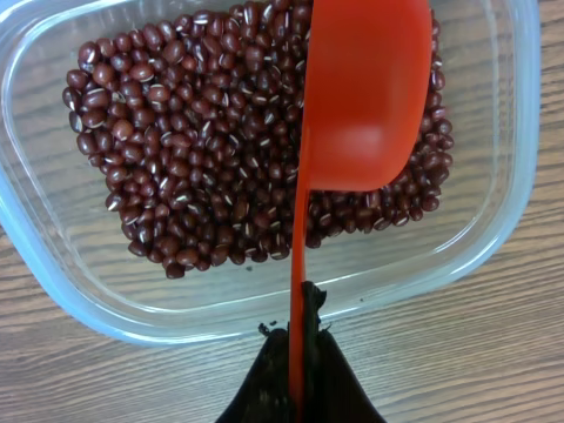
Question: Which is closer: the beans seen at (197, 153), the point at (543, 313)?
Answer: the beans seen at (197, 153)

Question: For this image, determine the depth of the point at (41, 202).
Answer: 190 millimetres

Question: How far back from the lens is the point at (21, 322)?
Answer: 218 millimetres

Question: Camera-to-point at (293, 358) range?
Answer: 75 millimetres

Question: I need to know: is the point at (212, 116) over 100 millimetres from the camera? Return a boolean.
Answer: true

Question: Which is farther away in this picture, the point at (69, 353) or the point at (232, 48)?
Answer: the point at (69, 353)

